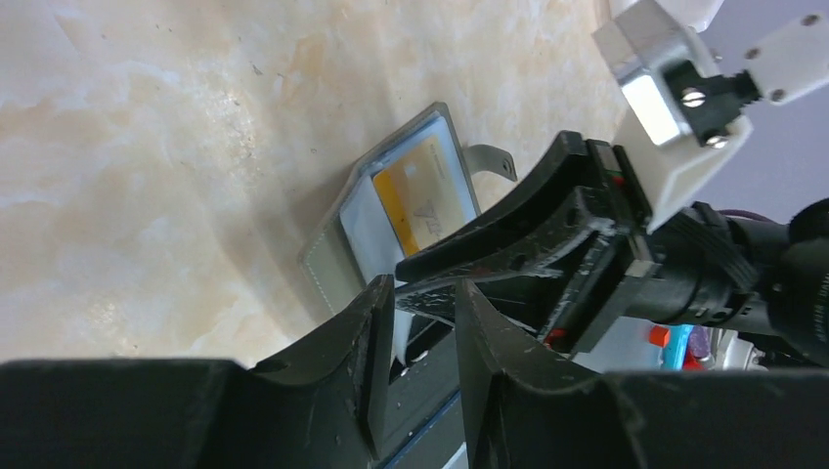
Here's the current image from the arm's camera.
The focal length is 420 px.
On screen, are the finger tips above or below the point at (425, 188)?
below

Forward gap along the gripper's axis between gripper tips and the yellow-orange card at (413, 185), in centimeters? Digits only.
10.6

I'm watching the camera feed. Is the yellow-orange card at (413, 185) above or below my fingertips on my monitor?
above

